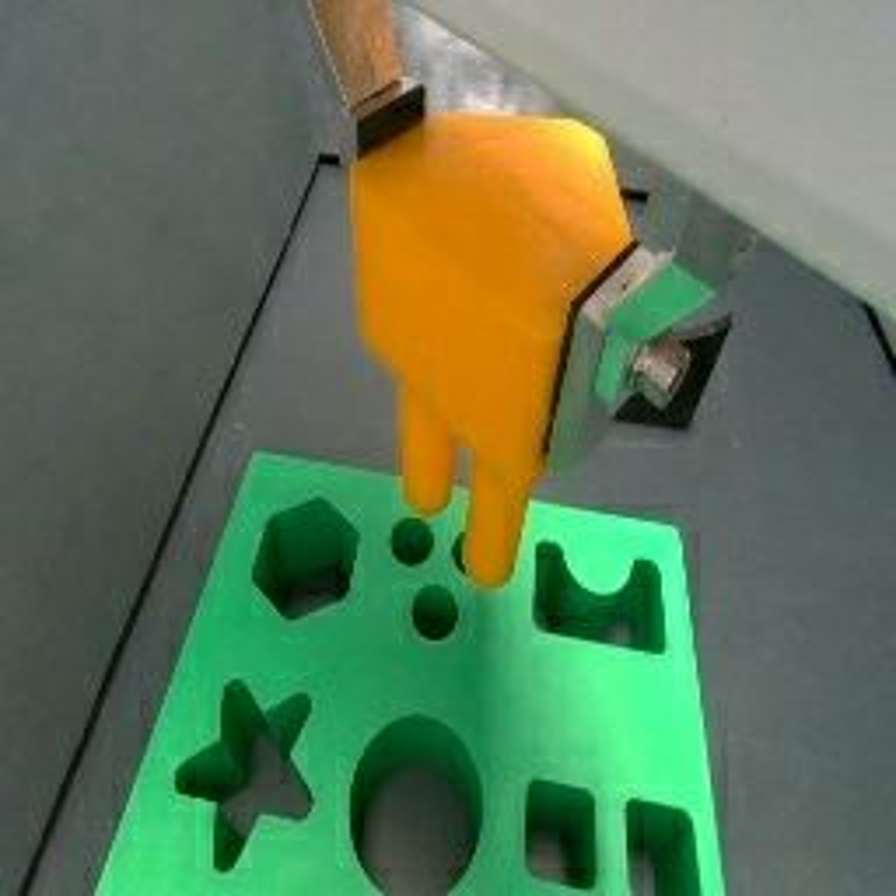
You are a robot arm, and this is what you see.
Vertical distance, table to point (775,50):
260mm.
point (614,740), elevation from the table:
49mm.
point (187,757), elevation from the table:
49mm.
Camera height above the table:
281mm.
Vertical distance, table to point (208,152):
68mm.
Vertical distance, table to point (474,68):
63mm.
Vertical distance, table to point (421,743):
26mm.
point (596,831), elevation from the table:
49mm.
